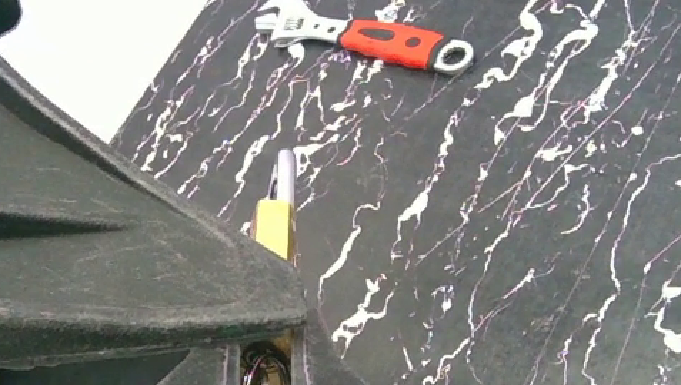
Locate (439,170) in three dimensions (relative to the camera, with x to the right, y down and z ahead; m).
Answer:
(0.073, -0.016, 0.484)

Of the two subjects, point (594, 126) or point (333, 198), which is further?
point (333, 198)

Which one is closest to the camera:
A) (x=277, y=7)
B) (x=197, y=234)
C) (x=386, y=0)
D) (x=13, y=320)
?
(x=13, y=320)

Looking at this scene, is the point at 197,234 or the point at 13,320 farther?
the point at 197,234

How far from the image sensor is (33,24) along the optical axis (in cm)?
62.3

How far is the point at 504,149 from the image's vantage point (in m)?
0.472

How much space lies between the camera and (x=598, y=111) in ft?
1.502

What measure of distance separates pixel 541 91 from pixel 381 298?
19.7 centimetres

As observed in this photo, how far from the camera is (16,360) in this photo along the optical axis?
96mm

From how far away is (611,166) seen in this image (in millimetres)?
432

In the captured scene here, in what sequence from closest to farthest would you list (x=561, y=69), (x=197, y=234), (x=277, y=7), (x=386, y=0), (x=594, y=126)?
(x=197, y=234)
(x=594, y=126)
(x=561, y=69)
(x=386, y=0)
(x=277, y=7)

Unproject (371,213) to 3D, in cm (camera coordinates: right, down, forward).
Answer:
(2.3, 1.7, 48.7)

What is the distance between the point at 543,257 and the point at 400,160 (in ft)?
0.458

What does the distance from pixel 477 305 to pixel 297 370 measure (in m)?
0.332

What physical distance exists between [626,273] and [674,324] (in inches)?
1.58

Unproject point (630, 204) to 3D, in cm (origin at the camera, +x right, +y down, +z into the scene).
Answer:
(18.2, 0.9, 41.3)

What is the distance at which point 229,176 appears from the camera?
573 millimetres

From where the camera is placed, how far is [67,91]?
0.668 m

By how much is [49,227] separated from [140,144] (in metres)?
0.575

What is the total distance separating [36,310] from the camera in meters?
0.093

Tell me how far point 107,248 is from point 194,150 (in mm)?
518

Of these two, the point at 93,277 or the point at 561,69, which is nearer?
the point at 93,277

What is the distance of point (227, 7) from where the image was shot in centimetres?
71.8
